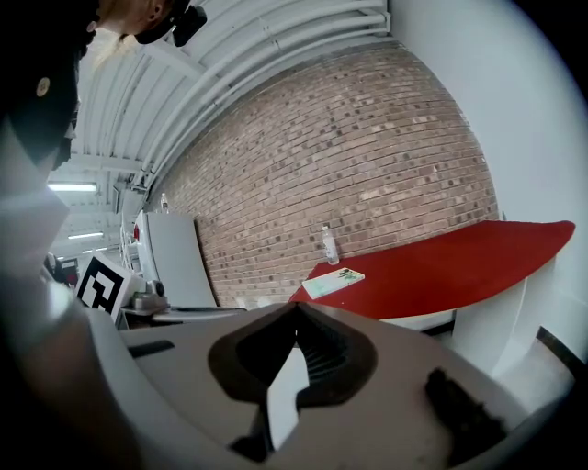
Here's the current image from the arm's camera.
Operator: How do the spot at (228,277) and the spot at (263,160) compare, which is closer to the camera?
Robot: The spot at (263,160) is closest.
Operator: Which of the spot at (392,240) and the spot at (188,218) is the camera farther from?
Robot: The spot at (188,218) is the farther one.
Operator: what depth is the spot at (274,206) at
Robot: 1.022 m.
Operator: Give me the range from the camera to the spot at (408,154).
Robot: 0.657 m or so.
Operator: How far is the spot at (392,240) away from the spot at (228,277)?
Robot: They're about 1.460 m apart.
